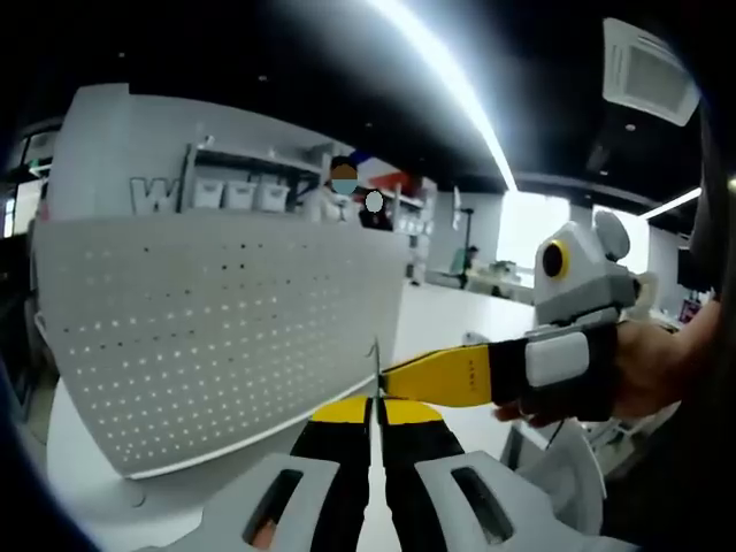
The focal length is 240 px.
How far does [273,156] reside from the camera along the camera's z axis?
6.741 ft

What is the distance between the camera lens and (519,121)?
7.496 ft

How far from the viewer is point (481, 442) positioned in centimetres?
37.2

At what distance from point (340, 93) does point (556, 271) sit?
3.218 meters

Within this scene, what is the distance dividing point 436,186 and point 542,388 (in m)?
5.808

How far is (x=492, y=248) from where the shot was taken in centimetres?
488.8

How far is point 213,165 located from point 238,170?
0.349 metres

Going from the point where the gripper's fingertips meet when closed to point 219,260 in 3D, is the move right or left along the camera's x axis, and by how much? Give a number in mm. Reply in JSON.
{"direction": "left", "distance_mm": 183}

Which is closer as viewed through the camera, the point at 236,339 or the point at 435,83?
the point at 236,339

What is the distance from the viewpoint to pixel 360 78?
2049mm

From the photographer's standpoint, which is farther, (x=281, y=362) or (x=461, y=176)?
(x=461, y=176)

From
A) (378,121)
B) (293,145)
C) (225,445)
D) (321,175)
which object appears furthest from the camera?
(378,121)

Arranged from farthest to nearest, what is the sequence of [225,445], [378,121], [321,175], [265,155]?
[378,121]
[321,175]
[265,155]
[225,445]

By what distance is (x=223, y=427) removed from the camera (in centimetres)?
27.9

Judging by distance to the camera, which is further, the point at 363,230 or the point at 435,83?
the point at 435,83

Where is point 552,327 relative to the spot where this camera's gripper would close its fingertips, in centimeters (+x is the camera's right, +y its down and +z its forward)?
(12.6, -1.9, 0.7)

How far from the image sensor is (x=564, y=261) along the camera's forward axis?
12.0 centimetres

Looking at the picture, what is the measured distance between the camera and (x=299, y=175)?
9.332 ft

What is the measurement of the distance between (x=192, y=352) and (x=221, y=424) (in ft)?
0.448

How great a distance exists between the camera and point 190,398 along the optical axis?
236mm

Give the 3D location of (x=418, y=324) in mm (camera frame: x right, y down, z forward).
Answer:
(203, 190, 1043)

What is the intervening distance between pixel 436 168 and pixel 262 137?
350.1 centimetres

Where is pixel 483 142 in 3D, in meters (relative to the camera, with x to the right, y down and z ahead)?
(1.794, -2.228, 3.150)

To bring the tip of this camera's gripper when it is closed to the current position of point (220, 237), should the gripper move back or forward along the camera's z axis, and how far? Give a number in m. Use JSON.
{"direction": "forward", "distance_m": 0.127}

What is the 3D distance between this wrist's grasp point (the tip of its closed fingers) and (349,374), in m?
0.425

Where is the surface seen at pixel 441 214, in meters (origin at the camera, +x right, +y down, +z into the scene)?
(1.555, -1.494, 5.173)

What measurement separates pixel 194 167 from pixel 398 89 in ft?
7.927
